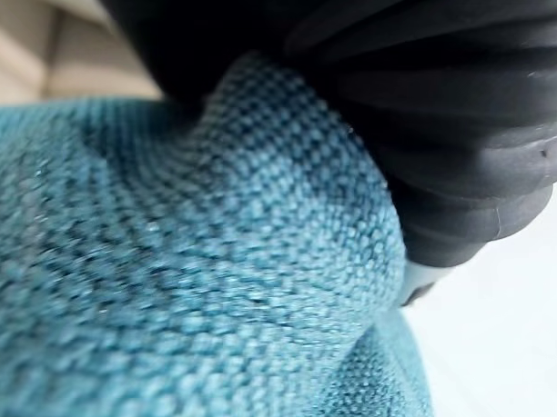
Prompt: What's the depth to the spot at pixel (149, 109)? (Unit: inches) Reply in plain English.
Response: Somewhere near 2.6 inches.

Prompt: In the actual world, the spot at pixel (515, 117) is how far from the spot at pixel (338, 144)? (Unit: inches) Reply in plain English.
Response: Straight line: 1.2 inches.

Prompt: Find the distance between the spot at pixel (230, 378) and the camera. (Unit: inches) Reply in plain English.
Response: The depth is 1.6 inches.

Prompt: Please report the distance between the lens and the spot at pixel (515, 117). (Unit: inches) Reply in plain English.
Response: 1.9 inches from the camera.

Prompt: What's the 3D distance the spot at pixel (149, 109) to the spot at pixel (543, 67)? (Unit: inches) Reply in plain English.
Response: The distance is about 2.9 inches.

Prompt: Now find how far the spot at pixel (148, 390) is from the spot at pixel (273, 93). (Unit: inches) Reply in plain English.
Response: Close to 2.1 inches.

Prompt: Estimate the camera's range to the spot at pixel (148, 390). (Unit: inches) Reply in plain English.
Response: 1.4 inches, roughly.

